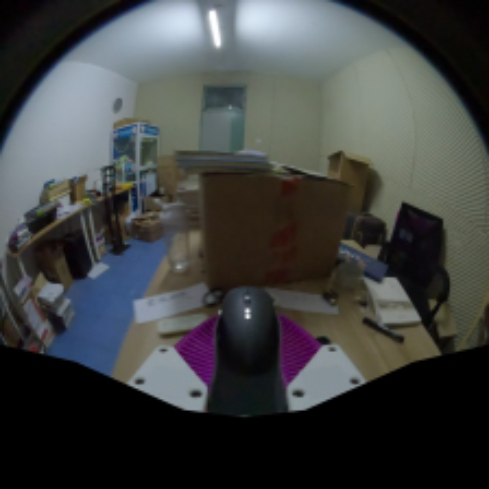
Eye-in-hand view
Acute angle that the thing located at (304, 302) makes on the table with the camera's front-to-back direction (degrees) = 76 degrees
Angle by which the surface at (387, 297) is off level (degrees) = 1 degree
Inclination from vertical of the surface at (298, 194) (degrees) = 1 degree
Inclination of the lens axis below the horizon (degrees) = 25 degrees
